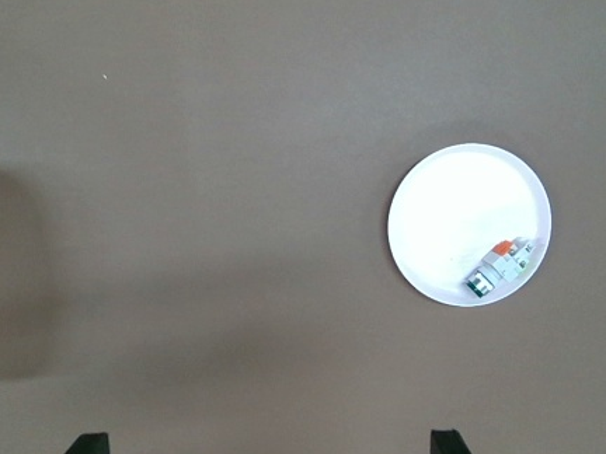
Question: Could you estimate how far the spot at pixel (282, 451) is from the camera? Tell me briefly.
Answer: I'd say 65.5 centimetres.

Question: The spot at pixel (0, 72) is how far from the spot at pixel (522, 138)? Tell me briefly.
Answer: approx 59.4 centimetres

Question: Depth to the spot at pixel (87, 0), please. Tell me briefly.
Answer: 60.6 centimetres from the camera.

Question: Checking: how far is the spot at pixel (497, 308) from my camera right now? Tell me briefly.
Answer: 63.4 centimetres from the camera.

